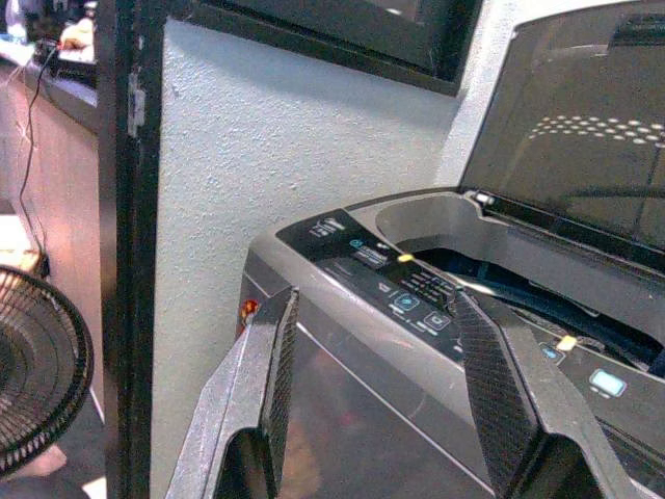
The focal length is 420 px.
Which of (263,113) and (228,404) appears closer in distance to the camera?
(228,404)

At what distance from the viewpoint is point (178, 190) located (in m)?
0.557

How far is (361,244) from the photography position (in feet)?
1.553

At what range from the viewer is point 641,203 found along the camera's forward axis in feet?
1.822

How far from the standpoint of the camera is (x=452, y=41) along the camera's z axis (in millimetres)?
838

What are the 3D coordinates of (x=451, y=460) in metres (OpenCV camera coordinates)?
(0.081, 0.147, 0.287)

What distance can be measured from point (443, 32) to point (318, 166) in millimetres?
390

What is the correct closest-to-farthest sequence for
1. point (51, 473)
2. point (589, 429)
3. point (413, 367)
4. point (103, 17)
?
point (589, 429)
point (413, 367)
point (103, 17)
point (51, 473)

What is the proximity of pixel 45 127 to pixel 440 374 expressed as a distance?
43.53 inches

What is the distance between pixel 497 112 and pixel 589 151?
0.175 metres

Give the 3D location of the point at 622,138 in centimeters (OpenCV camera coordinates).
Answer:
(39.6, -14.4, 57.3)

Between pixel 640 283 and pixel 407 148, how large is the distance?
466mm

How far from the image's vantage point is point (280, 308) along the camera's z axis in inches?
3.84

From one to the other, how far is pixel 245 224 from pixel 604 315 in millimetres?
529

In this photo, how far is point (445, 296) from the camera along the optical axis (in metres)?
0.388

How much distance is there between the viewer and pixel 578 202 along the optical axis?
613mm

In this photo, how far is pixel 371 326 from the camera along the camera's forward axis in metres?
0.351

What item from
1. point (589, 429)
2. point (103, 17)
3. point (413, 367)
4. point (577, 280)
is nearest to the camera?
point (589, 429)

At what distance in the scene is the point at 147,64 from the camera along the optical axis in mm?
478

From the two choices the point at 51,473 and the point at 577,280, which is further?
the point at 51,473

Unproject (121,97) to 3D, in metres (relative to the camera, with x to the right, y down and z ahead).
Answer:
(-0.242, -0.169, 0.483)

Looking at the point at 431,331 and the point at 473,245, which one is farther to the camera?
the point at 473,245

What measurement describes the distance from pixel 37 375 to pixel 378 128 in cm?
70.9
